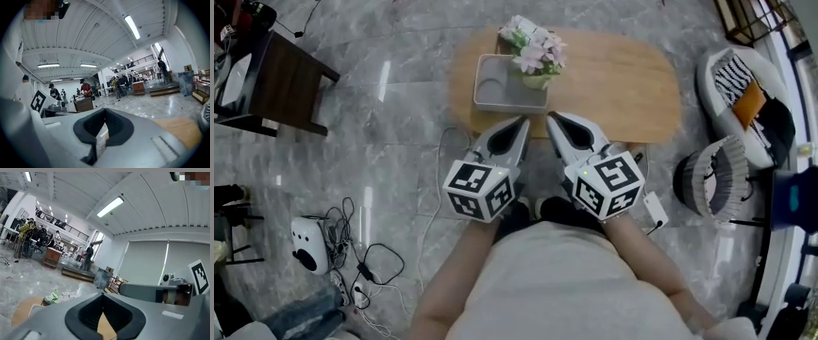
What's the distance from my viewpoint to the point at [140, 223]? -> That's 2.28 meters.
From the camera, how far is the point at [139, 239]? -> The point at [139, 239] sits about 2.75 meters away.
Can you tell if the point at [104, 285] is more than 4 meters away from the camera? Write 1 for yes and 0 for no. -> 0
Can you tell me whether the point at [125, 237] or the point at [120, 202] is closer to the camera? -> Going with the point at [120, 202].
